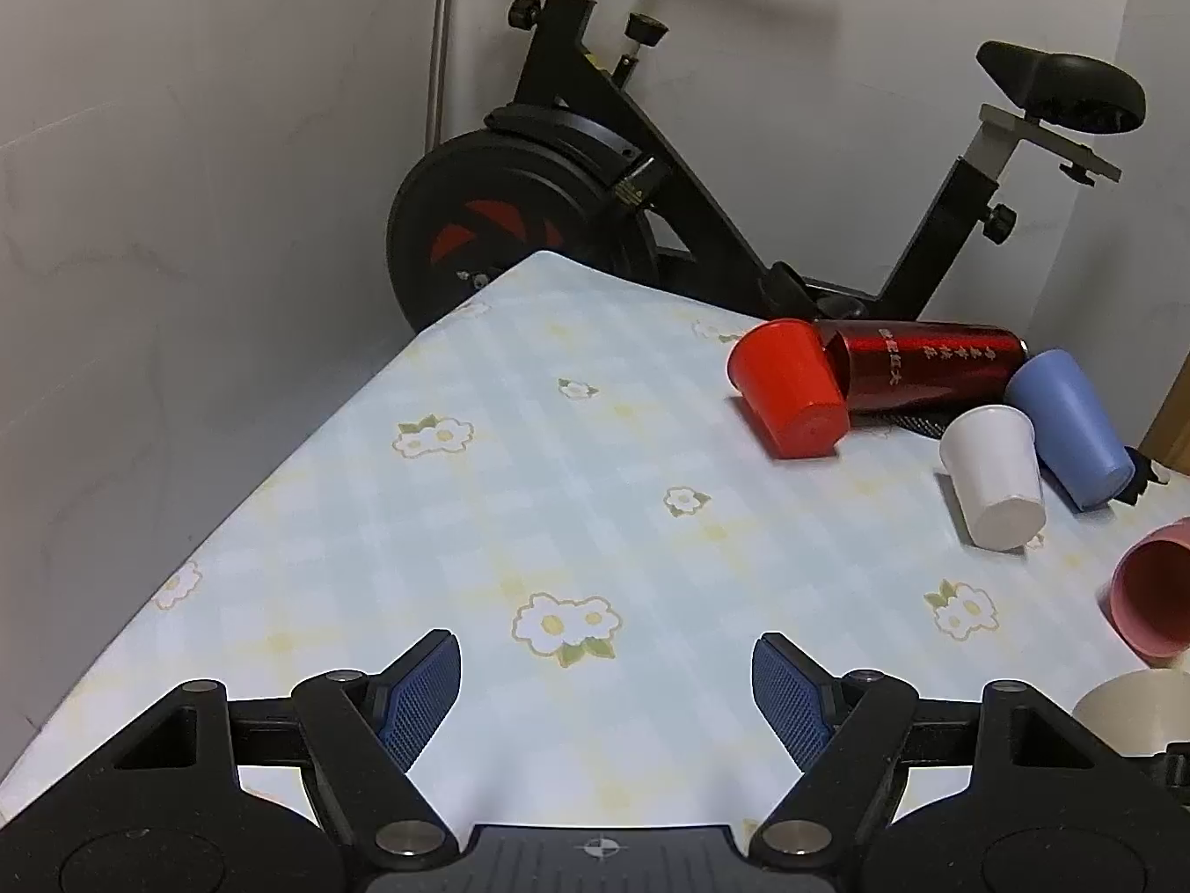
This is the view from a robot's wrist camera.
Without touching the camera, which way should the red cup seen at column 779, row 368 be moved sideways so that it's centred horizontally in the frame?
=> Left
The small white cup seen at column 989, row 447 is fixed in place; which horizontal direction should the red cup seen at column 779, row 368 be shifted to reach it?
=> Right
